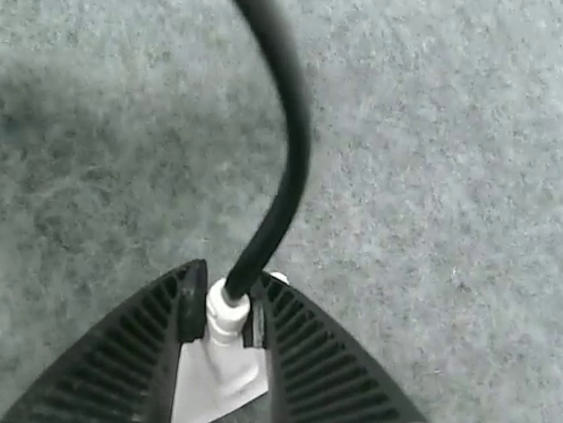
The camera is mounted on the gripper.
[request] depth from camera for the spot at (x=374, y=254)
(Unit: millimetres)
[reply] It's 211 millimetres away.
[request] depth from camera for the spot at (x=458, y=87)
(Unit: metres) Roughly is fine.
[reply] I'd estimate 0.25 metres.
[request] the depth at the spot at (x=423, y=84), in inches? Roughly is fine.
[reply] The depth is 10 inches.
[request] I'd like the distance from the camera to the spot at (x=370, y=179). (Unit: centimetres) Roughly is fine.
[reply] Looks like 22 centimetres.
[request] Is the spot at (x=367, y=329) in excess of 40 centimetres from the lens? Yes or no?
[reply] No.
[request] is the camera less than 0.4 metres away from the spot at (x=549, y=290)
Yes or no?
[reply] Yes.
